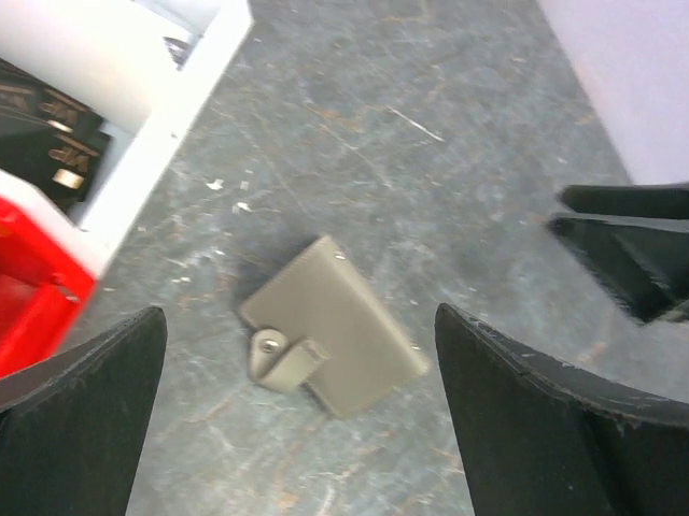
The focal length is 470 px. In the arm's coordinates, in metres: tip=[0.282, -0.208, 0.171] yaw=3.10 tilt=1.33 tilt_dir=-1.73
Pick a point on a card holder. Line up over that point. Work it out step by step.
Card holder: pixel (331, 343)
Where the gripper would land: (186, 387)
Gap right in the image ≈ 0.080 m
Gap up in the image ≈ 0.026 m
Image right, in the arm's axes = (cos(yaw), sin(yaw)) = (cos(3.10), sin(3.10)) = (-0.999, 0.042)
Image up, in the arm's axes = (-sin(yaw), cos(yaw)) = (-0.042, -0.999)
Move = gap right × image right + gap up × image up = 0.080 × (-0.999, 0.042) + 0.026 × (-0.042, -0.999) = (-0.081, -0.023) m
New position = tip + move = (0.282, -0.208) + (-0.081, -0.023) = (0.201, -0.231) m
Length of the move = √((-0.081)² + (-0.023)²) = 0.084 m
Already lined up (within 0.02 m)? 0.084 ≥ 0.02, so no
